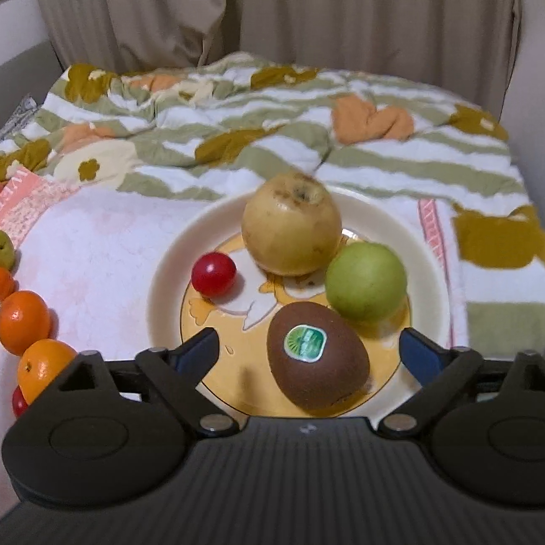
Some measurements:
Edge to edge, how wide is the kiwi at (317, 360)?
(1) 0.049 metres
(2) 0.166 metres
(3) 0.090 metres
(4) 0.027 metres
(1)
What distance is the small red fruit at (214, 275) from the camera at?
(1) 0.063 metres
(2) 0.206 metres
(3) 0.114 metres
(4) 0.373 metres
(2)
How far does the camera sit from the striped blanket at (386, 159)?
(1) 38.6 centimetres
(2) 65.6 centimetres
(2)
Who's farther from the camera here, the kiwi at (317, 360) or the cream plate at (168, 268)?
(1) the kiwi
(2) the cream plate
(2)
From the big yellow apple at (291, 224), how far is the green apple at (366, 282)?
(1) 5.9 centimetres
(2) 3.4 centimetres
(1)
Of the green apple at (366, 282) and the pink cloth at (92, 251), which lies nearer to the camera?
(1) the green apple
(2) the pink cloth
(1)
